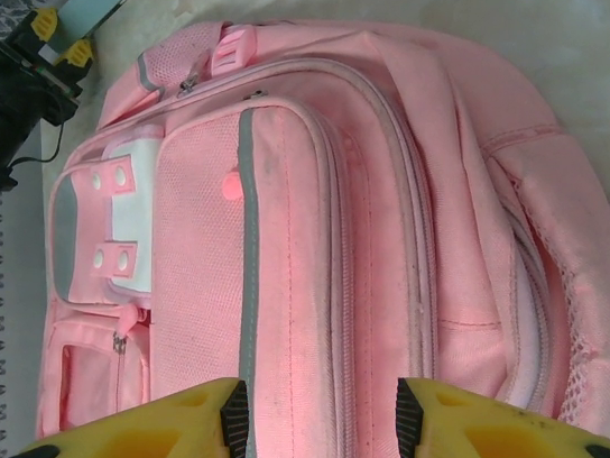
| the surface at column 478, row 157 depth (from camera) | 17.0 cm |
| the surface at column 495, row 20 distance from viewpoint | 22.5 cm |
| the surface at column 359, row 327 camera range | 17.9 cm |
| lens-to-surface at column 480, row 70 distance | 21.1 cm |
